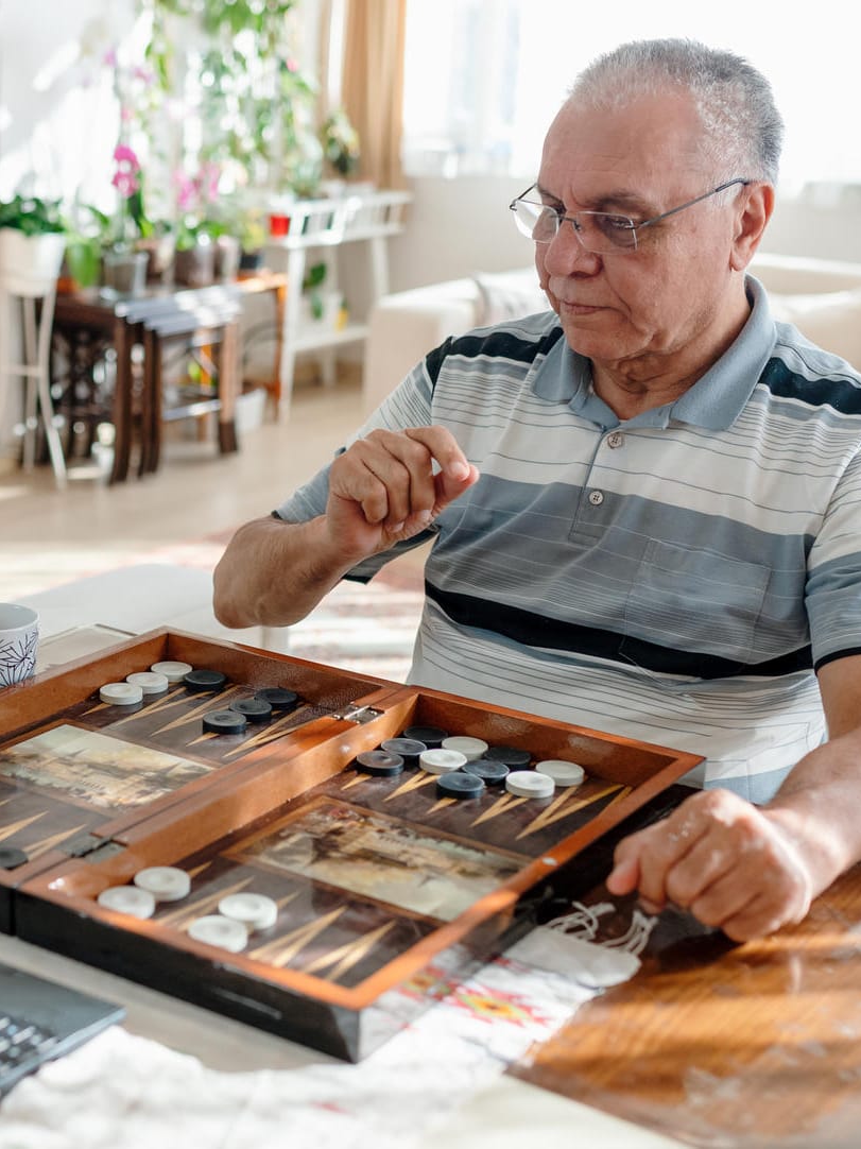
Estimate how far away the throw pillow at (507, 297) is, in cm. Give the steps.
Edges: (479, 314), (550, 306)
Actual span ≈ 18.6 cm
Span in the image = √((550 - 479)² + (314 - 306)²) = 71 px
Focal length ≈ 1690 px
Distance = focal length · actual span / span in the image = 1690 · 18.6 / 71 = 442.7 cm
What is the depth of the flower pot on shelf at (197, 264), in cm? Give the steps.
Edges: (200, 235), (199, 287)
Actual span ≈ 16.1 cm
Span in the image = √((200 - 199)² + (287 - 235)²) = 52 px
Distance = focal length · actual span / span in the image = 1690 · 16.1 / 52 = 523.3 cm
